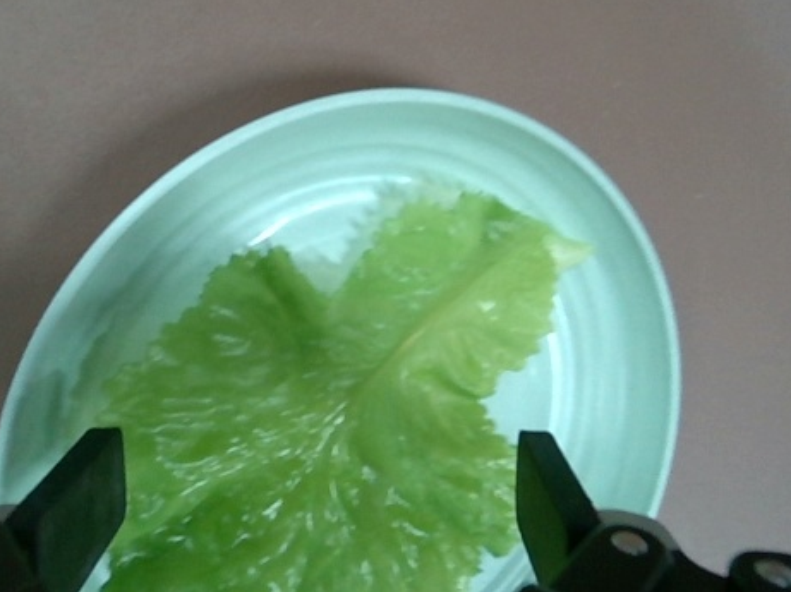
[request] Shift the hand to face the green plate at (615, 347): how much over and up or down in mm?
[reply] 92 millimeters right, 16 millimeters up
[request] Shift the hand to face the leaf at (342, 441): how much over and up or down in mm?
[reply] 5 millimeters right, 1 millimeter up
